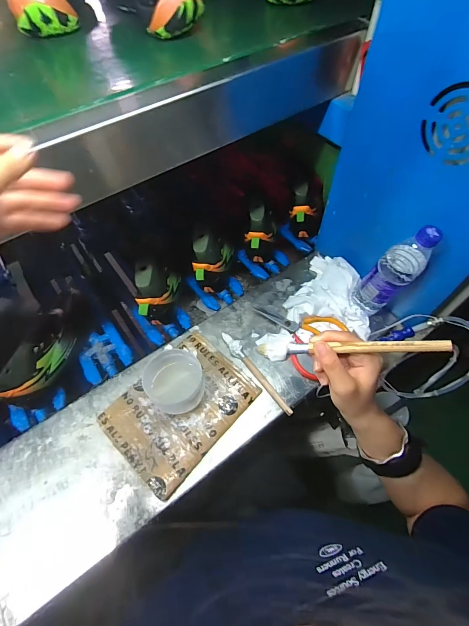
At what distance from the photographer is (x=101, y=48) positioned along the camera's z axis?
48.9cm

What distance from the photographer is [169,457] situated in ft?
1.662

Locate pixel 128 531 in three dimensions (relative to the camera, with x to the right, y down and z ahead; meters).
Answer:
(-0.156, 0.321, 0.466)

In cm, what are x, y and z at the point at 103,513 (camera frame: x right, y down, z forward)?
(-19.7, 30.1, 47.6)

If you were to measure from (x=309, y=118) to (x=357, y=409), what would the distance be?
649 mm

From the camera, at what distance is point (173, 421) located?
1.765 feet

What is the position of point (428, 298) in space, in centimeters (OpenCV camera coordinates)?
(35.8, -2.7, 58.4)

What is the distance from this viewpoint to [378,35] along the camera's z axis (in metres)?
0.413

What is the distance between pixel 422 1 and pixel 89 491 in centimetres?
78.0

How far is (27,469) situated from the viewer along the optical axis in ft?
1.678

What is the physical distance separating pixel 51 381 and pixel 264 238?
0.517 m

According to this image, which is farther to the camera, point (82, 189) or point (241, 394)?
point (82, 189)

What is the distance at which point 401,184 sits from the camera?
504mm

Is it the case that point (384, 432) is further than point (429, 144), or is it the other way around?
point (429, 144)

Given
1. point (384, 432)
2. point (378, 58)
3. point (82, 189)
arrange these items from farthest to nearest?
point (82, 189)
point (378, 58)
point (384, 432)

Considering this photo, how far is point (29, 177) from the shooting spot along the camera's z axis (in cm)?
27.4

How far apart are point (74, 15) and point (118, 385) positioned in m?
0.578

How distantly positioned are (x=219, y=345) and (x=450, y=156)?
1.539 ft

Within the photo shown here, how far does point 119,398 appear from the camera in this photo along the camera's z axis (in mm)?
565

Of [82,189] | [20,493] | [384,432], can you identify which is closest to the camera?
[384,432]

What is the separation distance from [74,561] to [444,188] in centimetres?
75.3

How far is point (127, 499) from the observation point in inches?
19.16

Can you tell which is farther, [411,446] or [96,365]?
[96,365]
